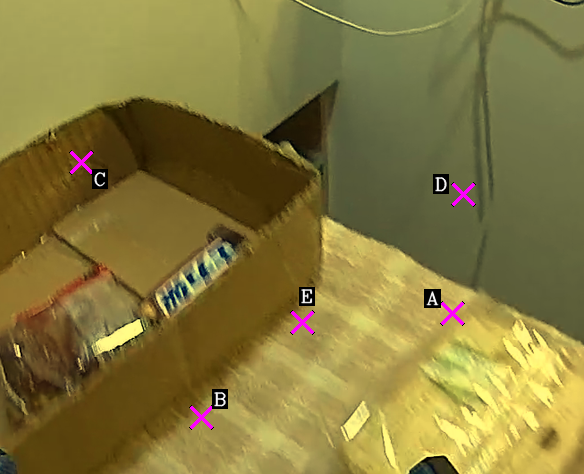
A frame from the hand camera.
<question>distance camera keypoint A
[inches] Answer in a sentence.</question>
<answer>It's roughly 11.0 inches from the lens.</answer>
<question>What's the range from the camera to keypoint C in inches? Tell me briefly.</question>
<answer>Somewhere near 13.4 inches.</answer>
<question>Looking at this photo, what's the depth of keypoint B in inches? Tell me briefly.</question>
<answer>Roughly 9.4 inches from the viewpoint.</answer>
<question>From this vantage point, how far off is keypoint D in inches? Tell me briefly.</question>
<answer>28.9 inches or so.</answer>
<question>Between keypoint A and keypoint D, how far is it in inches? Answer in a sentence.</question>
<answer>I'd say 19.3 inches.</answer>
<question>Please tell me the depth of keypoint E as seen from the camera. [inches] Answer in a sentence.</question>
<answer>I'd estimate 10.9 inches.</answer>
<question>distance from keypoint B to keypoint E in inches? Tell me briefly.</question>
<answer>About 2.8 inches, straight-line.</answer>
